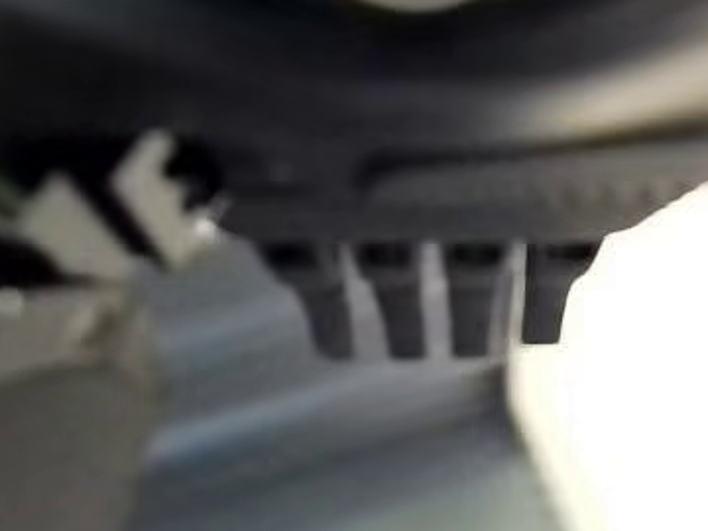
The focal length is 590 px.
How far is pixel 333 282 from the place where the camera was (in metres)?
0.10

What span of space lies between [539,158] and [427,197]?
13 mm

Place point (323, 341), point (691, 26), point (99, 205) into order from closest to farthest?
point (691, 26) → point (99, 205) → point (323, 341)

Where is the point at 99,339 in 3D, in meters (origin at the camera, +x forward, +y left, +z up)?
(0.085, 0.033, -0.010)

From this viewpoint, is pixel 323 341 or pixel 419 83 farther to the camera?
pixel 323 341

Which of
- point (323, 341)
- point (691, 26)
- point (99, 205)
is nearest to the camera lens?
point (691, 26)

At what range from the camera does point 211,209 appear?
73 mm

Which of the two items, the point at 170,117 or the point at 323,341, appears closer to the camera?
the point at 170,117

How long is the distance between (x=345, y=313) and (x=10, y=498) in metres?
0.06

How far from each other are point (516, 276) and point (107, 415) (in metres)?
0.07

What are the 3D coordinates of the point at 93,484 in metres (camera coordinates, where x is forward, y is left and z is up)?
(0.093, 0.039, -0.033)

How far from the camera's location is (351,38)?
0.05 metres

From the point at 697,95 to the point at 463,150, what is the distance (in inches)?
0.85

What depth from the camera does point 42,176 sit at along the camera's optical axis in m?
0.07

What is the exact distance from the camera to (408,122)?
57mm

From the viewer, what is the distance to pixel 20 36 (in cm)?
5.4

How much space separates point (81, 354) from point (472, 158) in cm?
5.7

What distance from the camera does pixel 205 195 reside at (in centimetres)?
7.2

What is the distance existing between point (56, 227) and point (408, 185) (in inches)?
1.46

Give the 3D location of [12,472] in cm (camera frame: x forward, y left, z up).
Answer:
(8.0, 4.2, -2.6)

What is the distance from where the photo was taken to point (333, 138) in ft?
0.20

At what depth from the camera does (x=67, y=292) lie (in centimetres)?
8.0
